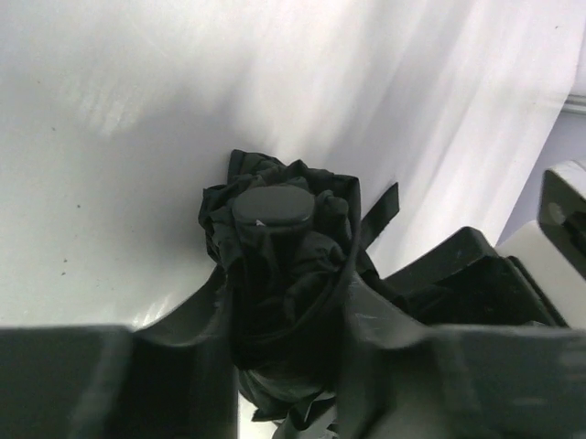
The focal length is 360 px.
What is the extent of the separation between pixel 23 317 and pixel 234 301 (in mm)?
59

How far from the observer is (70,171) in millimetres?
96

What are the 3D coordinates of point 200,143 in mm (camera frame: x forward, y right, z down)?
(123, -32, -26)

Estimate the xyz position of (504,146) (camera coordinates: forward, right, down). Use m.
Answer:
(0.442, 0.262, -0.089)

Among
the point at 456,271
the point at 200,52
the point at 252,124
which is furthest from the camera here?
the point at 456,271

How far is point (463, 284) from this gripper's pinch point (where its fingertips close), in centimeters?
9.0

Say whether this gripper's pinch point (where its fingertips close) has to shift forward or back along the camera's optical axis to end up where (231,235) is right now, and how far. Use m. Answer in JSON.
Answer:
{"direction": "back", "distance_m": 0.042}

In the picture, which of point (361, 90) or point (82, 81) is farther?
point (361, 90)

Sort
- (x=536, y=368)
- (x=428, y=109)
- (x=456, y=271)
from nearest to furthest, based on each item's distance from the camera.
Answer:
(x=536, y=368)
(x=456, y=271)
(x=428, y=109)

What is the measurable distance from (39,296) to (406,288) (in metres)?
0.152

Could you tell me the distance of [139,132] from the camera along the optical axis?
106 mm

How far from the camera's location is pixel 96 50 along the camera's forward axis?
0.295 ft

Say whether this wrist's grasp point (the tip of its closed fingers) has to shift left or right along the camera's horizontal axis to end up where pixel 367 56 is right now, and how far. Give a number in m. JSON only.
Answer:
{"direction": "right", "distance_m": 0.038}

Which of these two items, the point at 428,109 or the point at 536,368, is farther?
the point at 428,109

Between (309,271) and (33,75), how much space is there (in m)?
0.083

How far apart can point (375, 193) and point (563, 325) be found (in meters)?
0.122

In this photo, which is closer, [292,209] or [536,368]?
[536,368]

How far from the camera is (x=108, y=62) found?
0.304 feet

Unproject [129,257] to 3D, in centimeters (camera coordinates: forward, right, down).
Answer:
(11.9, -5.5, 1.3)

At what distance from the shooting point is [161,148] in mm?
113

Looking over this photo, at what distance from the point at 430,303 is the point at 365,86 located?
4.48 inches

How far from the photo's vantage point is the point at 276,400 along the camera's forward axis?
119 millimetres

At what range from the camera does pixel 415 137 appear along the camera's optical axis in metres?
0.247

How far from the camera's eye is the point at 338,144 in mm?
184

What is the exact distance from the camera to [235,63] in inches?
4.78

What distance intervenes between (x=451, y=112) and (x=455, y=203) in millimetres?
131

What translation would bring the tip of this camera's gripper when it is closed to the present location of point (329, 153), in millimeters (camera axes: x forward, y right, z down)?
(31, 19, -50)
